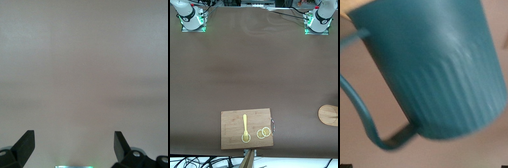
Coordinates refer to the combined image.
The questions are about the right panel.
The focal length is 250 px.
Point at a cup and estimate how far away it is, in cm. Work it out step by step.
Pixel: (435, 60)
Edges: (348, 97), (491, 38)
Span in the image = √((491 - 348)² + (97 - 38)²) = 155 px
Physical span ≈ 9.6 cm
Distance = focal length · physical span / span in the image = 250 · 9.6 / 155 = 15.5 cm
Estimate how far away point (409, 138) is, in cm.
17.1
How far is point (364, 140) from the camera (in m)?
0.479
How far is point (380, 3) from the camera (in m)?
0.133
